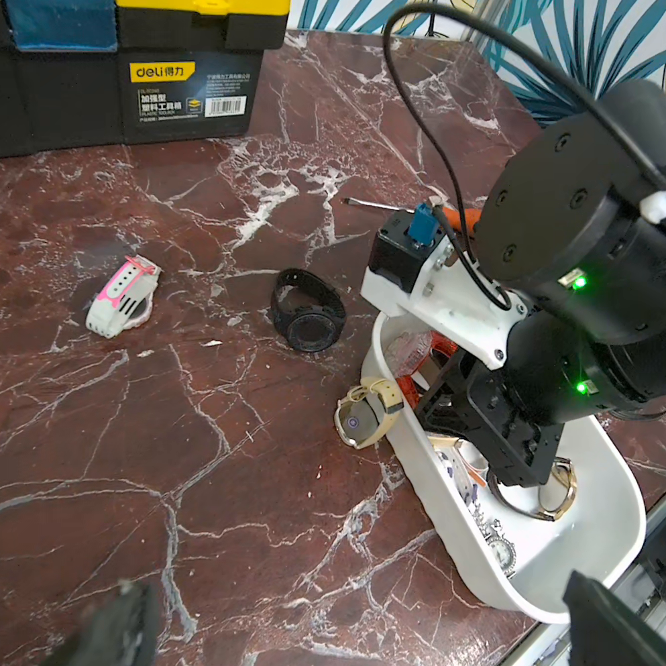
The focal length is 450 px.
<question>Which is horizontally closer to the image's left edge, the black watch @ (310, 314) or the pink-and-white watch @ (120, 296)?</question>
<answer>The pink-and-white watch</answer>
<question>If the goal is to get the box @ (616, 571) nearer the photo's vertical midline, should I tap its left or right side?</question>
<answer>Right</answer>
<question>After rotating this photo by 360 degrees, is the pink-and-white watch @ (120, 296) to the left or right of the cream-strapped watch @ (366, 412)?</question>
<answer>Left</answer>
